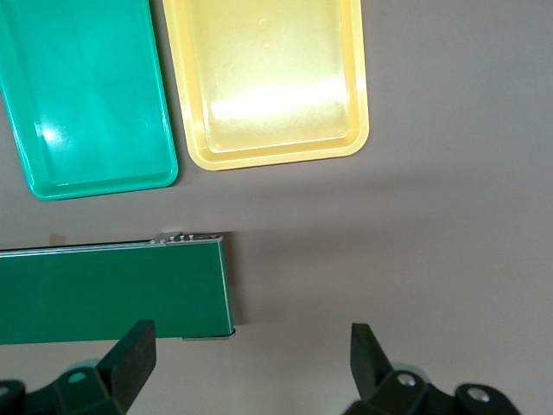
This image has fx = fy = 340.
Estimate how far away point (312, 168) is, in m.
0.514
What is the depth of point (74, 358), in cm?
62.7
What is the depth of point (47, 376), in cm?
64.0
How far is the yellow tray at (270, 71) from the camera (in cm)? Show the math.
True size ≈ 26.4 cm
Edges: (178, 86), (365, 73)
Apparent size = √((365 - 178)² + (86 - 73)²) = 187 px
Depth = focal length · true size / apparent size = 340 · 26.4 / 187 = 48.0 cm
